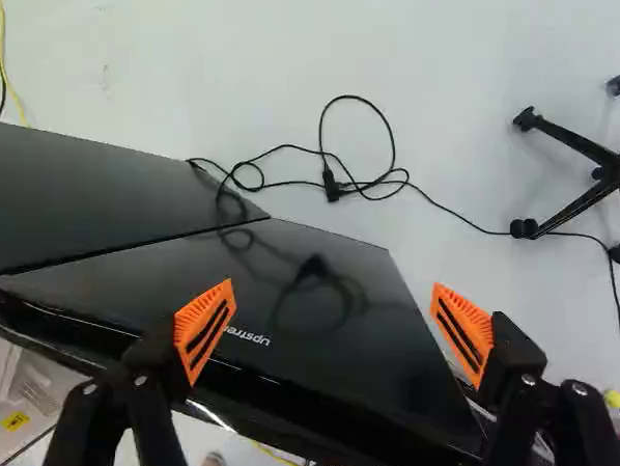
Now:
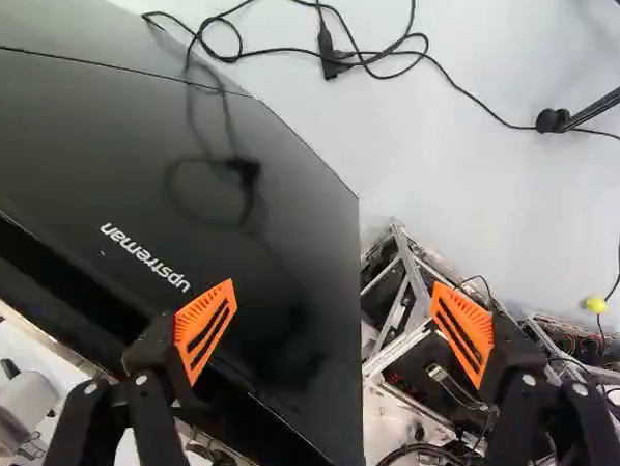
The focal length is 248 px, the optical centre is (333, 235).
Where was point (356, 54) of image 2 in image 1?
[352, 184]
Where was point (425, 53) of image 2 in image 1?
[407, 181]
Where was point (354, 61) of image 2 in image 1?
[351, 189]
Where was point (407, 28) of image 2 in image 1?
[391, 165]
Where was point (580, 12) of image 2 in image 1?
[528, 146]
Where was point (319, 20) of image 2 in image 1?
[323, 162]
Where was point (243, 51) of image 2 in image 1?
[264, 183]
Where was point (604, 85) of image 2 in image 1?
[564, 196]
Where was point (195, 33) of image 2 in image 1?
[228, 173]
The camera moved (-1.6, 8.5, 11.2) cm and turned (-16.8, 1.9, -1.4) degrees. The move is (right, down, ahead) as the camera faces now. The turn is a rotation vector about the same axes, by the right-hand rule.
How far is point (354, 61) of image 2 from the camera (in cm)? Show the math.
Match in image 1: (351, 189)
Lens distortion: small
Corrected for the turn = (351, 189) rotated by (16.8, -1.9, 1.4) degrees = (346, 108)
Parallax in y = 108 - 61 = 47 px
Pixels from centre = 108 - 235 = -127 px
Depth = (focal length × move down - pixels from centre × move ahead) / parallax = (248 × 8.5 - (-127) × 11.2) / 47 = (2108 - (-1422.4)) / 47 = 3530.4 / 47 = 75.1 cm
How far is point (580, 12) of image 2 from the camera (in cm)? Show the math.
Match in image 1: (528, 146)
Lens distortion: too large to triangulate
Depth by eye ≈ 65.3 cm
